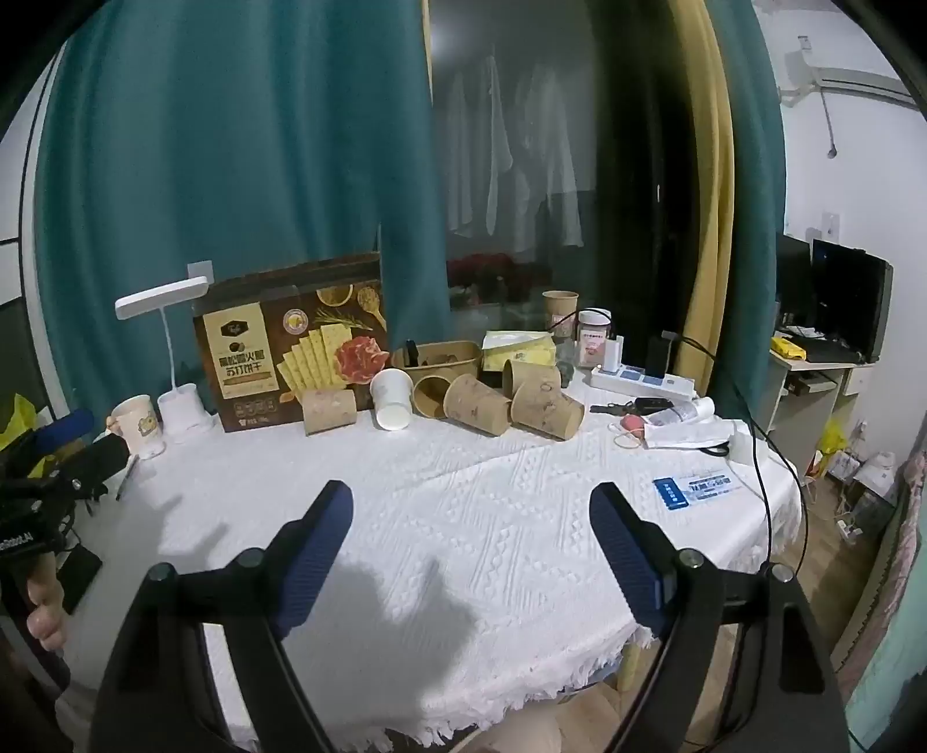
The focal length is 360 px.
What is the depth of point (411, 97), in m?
0.448
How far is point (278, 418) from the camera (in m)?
0.562
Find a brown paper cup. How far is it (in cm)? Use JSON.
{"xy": [471, 404], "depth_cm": 50.3}
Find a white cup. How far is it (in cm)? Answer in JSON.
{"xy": [391, 388], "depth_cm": 54.6}
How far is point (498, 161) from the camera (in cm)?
103.6
